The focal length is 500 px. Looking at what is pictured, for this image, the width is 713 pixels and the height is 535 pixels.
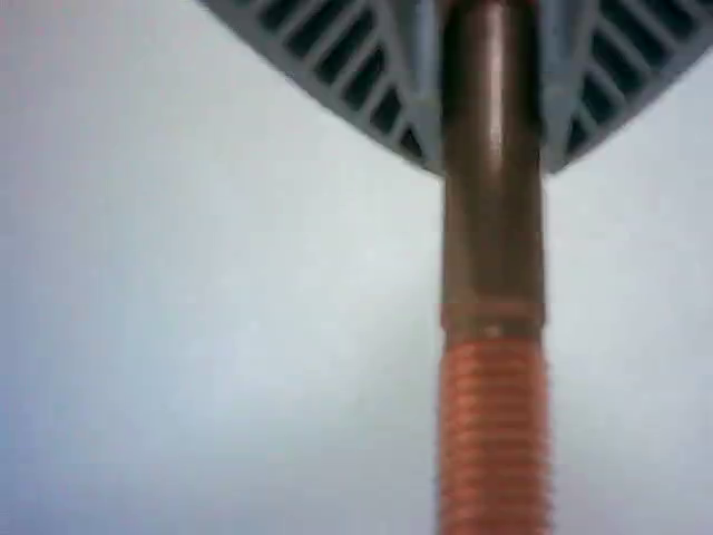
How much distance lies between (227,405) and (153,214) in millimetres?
84

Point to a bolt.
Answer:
(492, 368)

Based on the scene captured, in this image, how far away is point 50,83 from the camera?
15.3cm

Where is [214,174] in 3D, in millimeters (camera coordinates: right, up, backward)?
(-47, 31, -168)

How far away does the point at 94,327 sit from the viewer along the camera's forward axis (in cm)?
18.7

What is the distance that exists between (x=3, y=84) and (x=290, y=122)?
3.40 inches

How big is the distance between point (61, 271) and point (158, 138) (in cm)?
6.0

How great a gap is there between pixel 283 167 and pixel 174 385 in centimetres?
9.8

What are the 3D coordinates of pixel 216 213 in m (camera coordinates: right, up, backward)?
(-0.048, 0.018, -0.174)

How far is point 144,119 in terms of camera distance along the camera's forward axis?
15.9 cm

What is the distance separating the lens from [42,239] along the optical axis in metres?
0.172

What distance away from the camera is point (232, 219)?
17.5 cm

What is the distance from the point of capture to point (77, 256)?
0.176m

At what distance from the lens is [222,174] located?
0.553ft

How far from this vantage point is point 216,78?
0.157 m
